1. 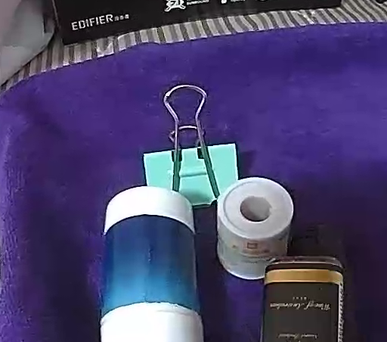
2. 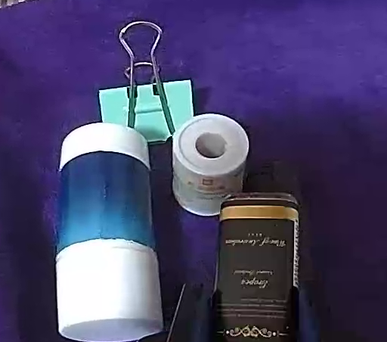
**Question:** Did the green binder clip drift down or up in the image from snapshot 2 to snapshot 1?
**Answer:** down

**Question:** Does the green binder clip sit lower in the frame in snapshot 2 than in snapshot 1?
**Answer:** no

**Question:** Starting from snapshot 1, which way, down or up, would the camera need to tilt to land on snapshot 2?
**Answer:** down

